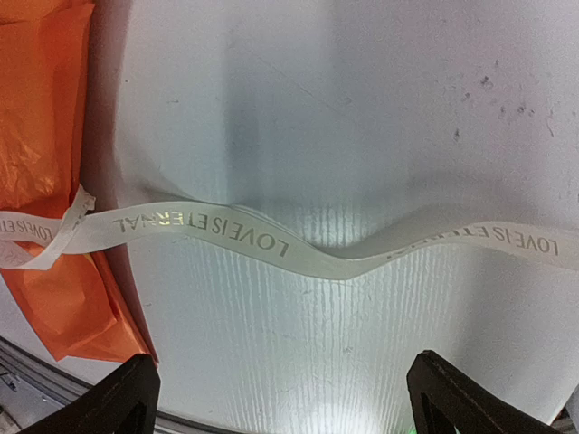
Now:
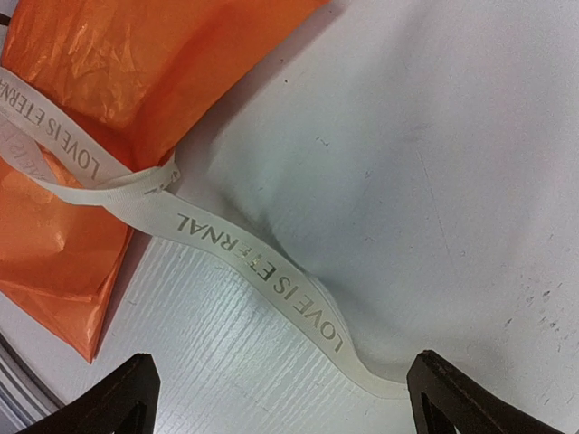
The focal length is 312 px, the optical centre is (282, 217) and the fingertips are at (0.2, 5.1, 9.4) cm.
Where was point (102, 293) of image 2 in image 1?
[119, 310]
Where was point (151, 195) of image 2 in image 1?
[82, 225]
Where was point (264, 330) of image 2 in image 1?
[228, 268]
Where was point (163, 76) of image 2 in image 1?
[55, 146]
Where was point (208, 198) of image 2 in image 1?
[136, 195]
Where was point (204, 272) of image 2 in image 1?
[170, 249]
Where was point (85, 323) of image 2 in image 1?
[128, 339]
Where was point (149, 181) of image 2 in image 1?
[69, 219]
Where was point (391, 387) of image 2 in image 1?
[366, 262]
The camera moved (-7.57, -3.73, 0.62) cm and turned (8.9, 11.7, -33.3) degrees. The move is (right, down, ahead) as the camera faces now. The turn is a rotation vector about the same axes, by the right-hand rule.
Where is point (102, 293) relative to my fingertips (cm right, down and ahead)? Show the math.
Match in image 1: (119, 310)
Lens distortion: large, but it has little effect on this depth
Without the rotation = (119, 310) rotated by (-8.9, -11.7, 33.3) degrees = (-25, 233)
Shift in x = -25 − 102 = -127 px
Pixels from centre = -25 − 282 = -307 px
Depth = (focal length × move right − pixels from centre × move ahead) / shift = (312 × (-7.57) − (-307) × 0.62) / (-127) = (-2361.84 − (-190.34)) / (-127) = -2171.5 / (-127) = 17.1 cm
Right of the camera ≈ -11.4 cm
Down from the camera ≈ 4.8 cm
Offset = (right, down, depth) − fingertips = (-11.4, 4.8, 17.1) − (0.2, 5.1, 9.4) = (-11.6, -0.3, 7.7) cm
Between the fingers? no
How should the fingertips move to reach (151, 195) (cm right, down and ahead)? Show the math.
Match in image 1: (82, 225)
Lens distortion: too large to triangulate
Depth by eye ≈ 13.5 cm
Right of the camera ≈ -6.1 cm
Down from the camera ≈ -1.0 cm
Offset = (right, down, depth) − fingertips = (-6.1, -1.0, 13.5) − (0.2, 5.1, 9.4) = (-6.3, -6.1, 4.1) cm
Between the fingers? no
